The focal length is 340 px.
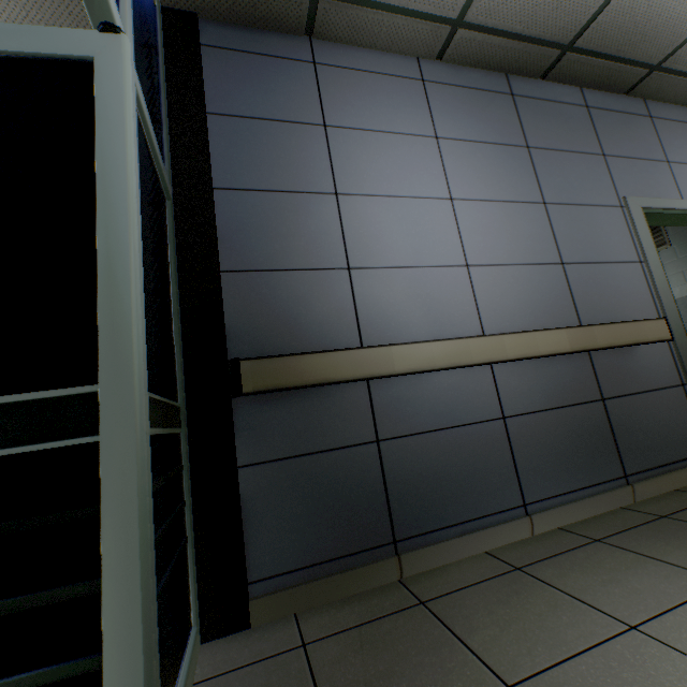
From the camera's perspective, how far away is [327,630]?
53.0 inches

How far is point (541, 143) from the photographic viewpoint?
272 cm

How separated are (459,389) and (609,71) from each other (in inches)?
125

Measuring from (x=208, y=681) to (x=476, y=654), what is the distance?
90 centimetres

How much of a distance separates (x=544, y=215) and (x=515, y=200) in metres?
0.26

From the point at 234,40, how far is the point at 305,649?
3.18 m

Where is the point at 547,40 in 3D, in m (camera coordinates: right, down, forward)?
(1.53, -2.27, 2.57)

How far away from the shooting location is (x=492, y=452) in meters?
1.97

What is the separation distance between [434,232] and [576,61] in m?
2.12

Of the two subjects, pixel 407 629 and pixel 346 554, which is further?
pixel 346 554

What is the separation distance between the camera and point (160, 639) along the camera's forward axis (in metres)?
0.95

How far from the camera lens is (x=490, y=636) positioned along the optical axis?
118 centimetres

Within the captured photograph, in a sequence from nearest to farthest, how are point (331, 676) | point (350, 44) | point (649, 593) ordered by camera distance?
1. point (331, 676)
2. point (649, 593)
3. point (350, 44)

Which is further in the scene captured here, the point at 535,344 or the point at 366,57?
the point at 366,57

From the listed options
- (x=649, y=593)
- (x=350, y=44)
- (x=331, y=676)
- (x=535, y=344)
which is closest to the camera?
(x=331, y=676)

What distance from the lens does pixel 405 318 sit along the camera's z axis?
6.61 ft

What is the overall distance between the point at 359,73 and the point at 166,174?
1.58m

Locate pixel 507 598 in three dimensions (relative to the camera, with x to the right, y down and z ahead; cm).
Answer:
(65, 102, 137)

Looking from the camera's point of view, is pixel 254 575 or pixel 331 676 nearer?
pixel 331 676

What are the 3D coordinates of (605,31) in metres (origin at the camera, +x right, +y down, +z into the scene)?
(1.97, -2.34, 2.58)

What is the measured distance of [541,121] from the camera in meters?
2.78

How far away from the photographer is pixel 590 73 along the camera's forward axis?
292 centimetres

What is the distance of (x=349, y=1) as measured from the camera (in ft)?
7.05
